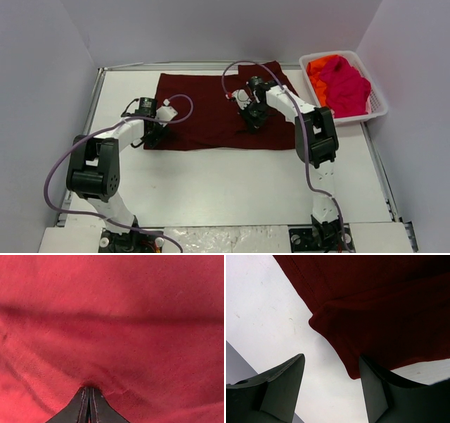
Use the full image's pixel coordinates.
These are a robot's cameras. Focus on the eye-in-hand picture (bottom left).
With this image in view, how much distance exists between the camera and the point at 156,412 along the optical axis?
0.492ft

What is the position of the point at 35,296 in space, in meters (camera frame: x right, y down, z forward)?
(-0.042, -0.023, 0.127)

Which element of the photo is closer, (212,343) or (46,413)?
(212,343)

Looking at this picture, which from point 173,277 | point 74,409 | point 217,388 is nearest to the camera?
point 74,409

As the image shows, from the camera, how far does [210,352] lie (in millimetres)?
135

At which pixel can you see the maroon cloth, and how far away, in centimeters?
(109, 288), 12.4 centimeters

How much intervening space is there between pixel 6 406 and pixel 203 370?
0.415ft

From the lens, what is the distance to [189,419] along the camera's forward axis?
15.1cm

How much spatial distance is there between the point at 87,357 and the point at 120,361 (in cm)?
2.0

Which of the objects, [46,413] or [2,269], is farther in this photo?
[46,413]

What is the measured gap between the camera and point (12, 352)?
0.137m

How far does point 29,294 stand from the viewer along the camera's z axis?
0.127 m

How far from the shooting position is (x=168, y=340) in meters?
0.133

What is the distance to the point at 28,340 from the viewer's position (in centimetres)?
13.5

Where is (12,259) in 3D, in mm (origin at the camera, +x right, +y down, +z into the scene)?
(-51, -41, 121)

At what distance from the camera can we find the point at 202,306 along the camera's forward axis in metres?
0.125

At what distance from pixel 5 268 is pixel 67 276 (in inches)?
1.33

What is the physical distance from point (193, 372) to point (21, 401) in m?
0.110
